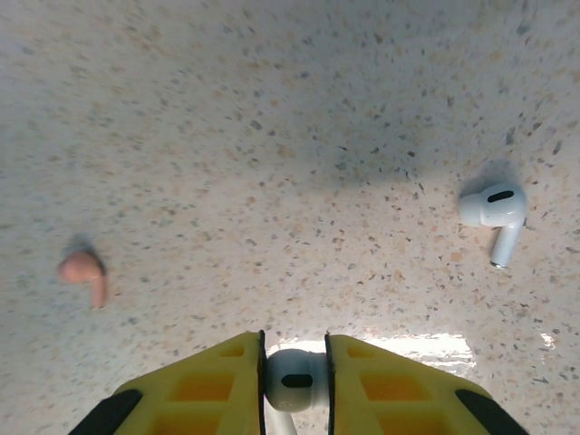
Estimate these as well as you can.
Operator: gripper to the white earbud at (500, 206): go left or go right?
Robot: Right, that's it.
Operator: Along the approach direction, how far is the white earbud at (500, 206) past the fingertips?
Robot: Something like 4.4 cm.
